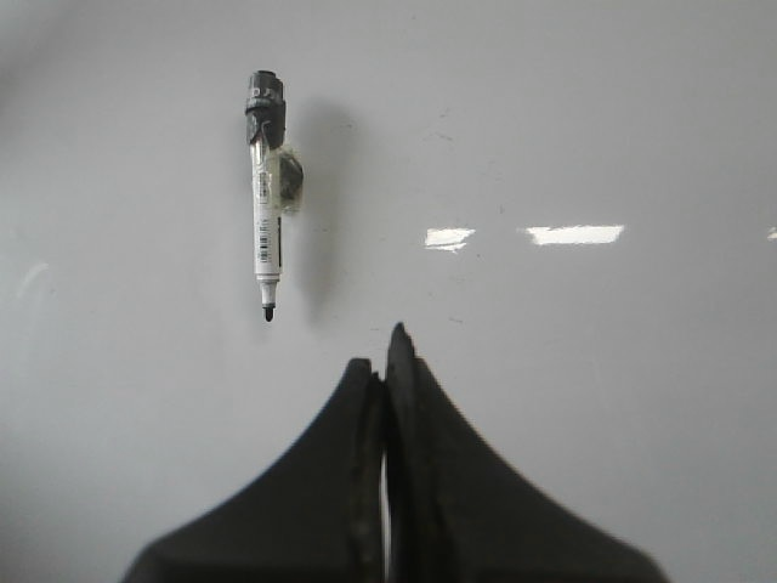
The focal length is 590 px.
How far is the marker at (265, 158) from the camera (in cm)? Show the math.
Actual size ≈ 13.1 cm
Edges: (265, 71), (265, 317)
Size in the image = 317 − 71 = 246 px
Distance from the camera = focal length × actual size ÷ size in the image = 590 × 13.1 ÷ 246 = 31.4 cm
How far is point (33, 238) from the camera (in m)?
0.34
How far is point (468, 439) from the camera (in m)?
0.09
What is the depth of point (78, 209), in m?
0.34
